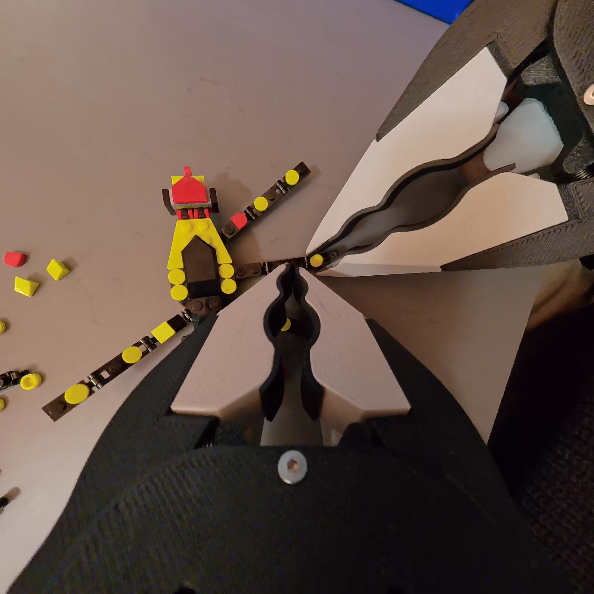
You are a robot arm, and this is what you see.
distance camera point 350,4 I'd say 188 millimetres.
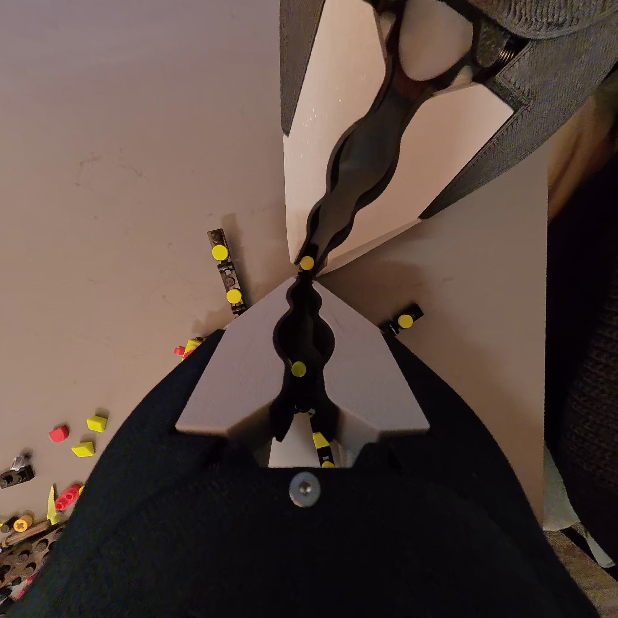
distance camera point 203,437 I'd say 63 millimetres.
